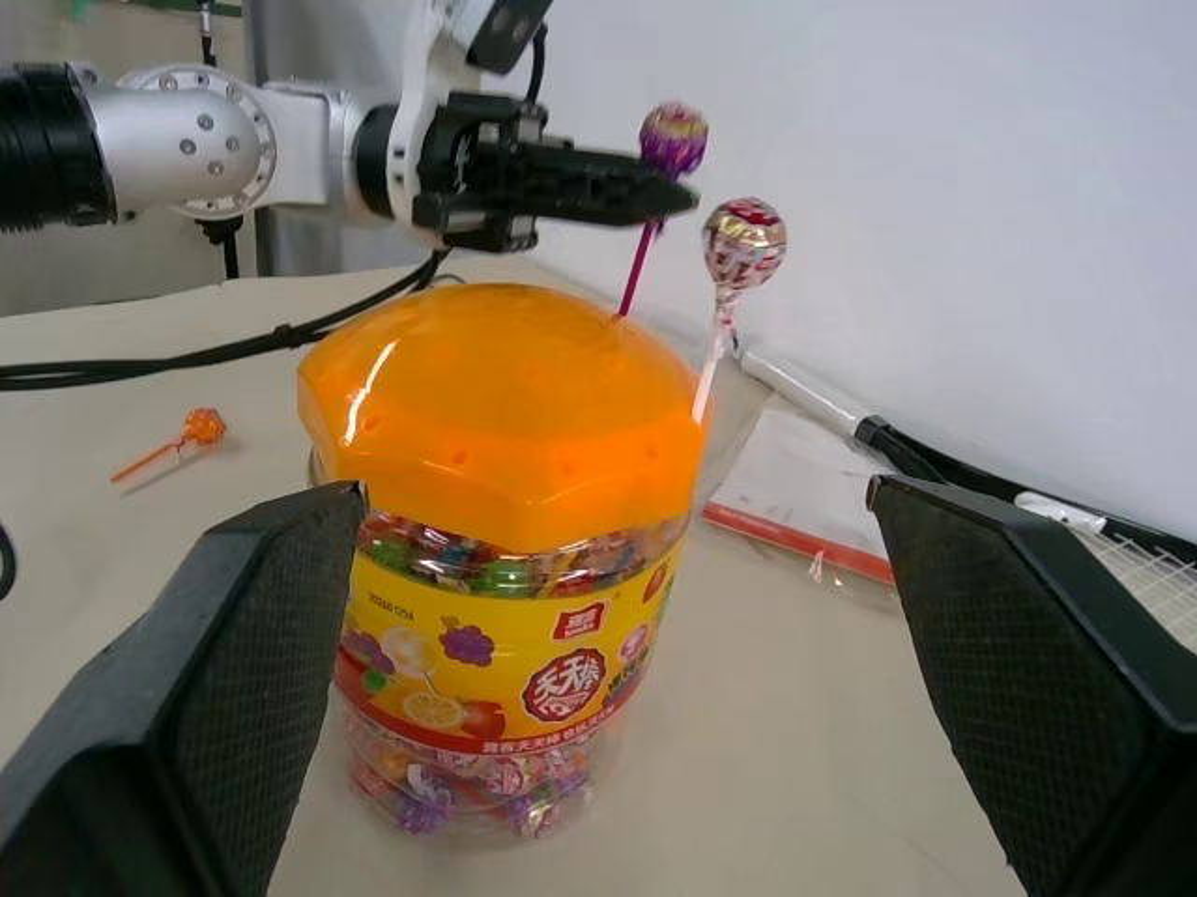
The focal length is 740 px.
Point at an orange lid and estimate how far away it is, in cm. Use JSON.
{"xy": [509, 415], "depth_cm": 21.5}
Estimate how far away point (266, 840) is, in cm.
6.9
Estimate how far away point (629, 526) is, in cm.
22.9
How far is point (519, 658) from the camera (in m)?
0.242
